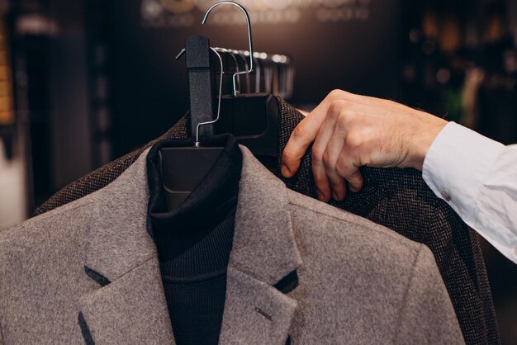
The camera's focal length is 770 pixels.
**Question:** What is the distance between the camera and the turtleneck collar seen at [196, 214]?
**Answer:** Roughly 75.6 cm.

**Question:** Guess how far the shirt cuff seen at [459, 165] is from the lens.
**Answer:** About 73.3 cm from the camera.

**Question:** In the real world, how wide is the shirt cuff seen at [459, 165]?
**Answer:** I'd say 7.3 cm.

